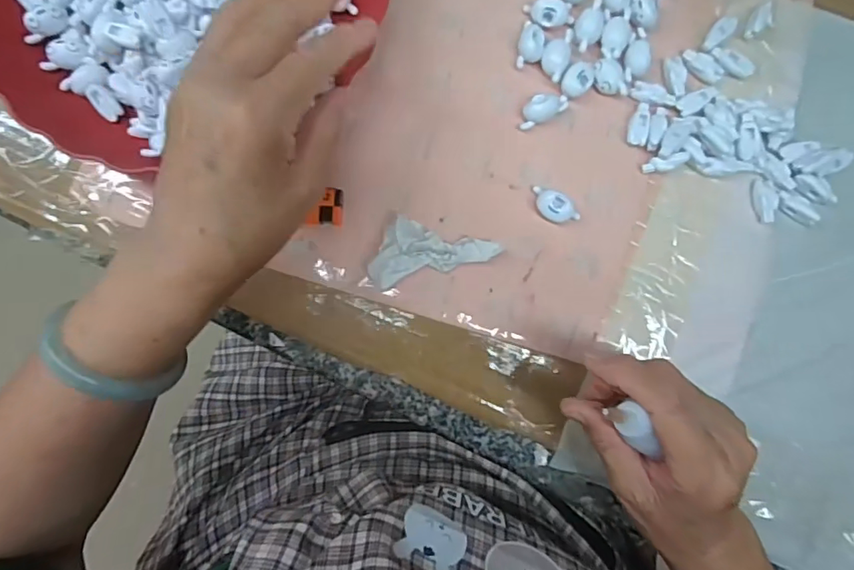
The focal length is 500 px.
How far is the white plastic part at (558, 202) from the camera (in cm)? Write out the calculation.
Opposite edges: (534, 204), (579, 214)
True size ≈ 2.9 cm
Size in pixels = √((579 - 534)² + (214 - 204)²) = 46 px
Distance from the camera = focal length × true size / size in pixels = 500 × 2.9 / 46 = 31.5 cm
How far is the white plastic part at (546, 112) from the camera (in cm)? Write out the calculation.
Opposite edges: (519, 125), (569, 102)
True size ≈ 3.6 cm
Size in pixels = √((569 - 519)² + (125 - 102)²) = 55 px
Distance from the camera = focal length × true size / size in pixels = 500 × 3.6 / 55 = 32.7 cm
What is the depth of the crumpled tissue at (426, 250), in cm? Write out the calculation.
Opposite edges: (368, 280), (499, 243)
True size ≈ 8.6 cm
Size in pixels = √((499 - 368)² + (280 - 243)²) = 136 px
Distance from the camera = focal length × true size / size in pixels = 500 × 8.6 / 136 = 31.6 cm
